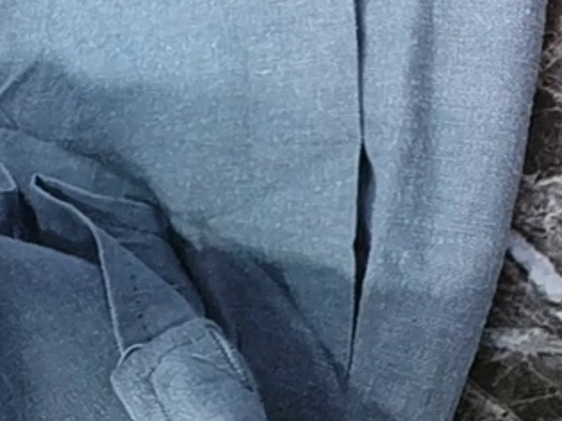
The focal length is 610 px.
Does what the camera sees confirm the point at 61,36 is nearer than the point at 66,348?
No

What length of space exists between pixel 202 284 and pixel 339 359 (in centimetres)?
4.0

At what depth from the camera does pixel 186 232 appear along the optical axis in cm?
15.1

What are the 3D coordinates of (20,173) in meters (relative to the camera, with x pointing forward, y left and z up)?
(0.187, 0.085, 0.012)

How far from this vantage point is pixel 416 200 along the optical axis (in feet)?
0.38

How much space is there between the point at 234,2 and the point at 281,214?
5.3 centimetres

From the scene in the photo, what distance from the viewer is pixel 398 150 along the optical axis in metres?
0.12

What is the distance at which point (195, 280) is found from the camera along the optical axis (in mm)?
148

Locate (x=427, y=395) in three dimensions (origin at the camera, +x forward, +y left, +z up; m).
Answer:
(0.118, -0.030, -0.037)

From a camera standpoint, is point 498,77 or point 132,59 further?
point 132,59

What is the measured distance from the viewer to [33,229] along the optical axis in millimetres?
171

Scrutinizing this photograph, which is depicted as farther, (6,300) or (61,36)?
(61,36)

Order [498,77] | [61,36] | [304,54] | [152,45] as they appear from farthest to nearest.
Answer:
[61,36]
[152,45]
[304,54]
[498,77]

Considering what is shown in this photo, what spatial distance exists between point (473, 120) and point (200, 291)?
0.07 meters

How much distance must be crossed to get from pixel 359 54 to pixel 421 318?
0.06 metres

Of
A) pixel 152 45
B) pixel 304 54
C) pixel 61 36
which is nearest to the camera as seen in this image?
pixel 304 54

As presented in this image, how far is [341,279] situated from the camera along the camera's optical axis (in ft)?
0.41

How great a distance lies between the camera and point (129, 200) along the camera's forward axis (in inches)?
6.25

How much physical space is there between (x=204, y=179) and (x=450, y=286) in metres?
0.07

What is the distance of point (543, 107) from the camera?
114mm

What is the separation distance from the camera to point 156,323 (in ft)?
0.39

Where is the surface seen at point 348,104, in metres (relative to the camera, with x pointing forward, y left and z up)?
(0.125, -0.014, 0.022)

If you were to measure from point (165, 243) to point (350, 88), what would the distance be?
0.06 metres
